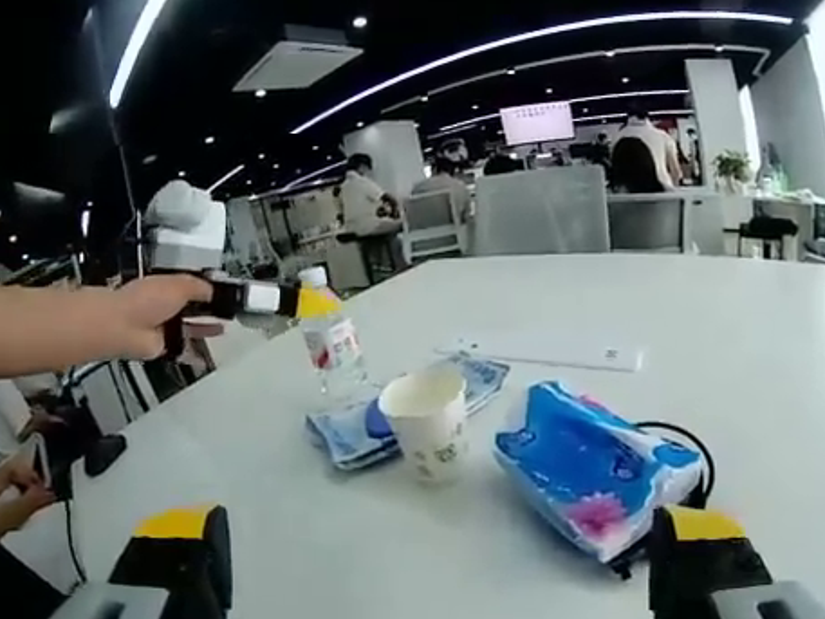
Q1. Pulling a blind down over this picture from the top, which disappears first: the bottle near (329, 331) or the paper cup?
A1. The bottle

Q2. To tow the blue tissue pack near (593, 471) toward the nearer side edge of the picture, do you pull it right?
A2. Yes

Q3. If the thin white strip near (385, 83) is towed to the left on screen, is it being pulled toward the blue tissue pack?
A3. No

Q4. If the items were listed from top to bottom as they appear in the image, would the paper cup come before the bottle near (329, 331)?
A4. No

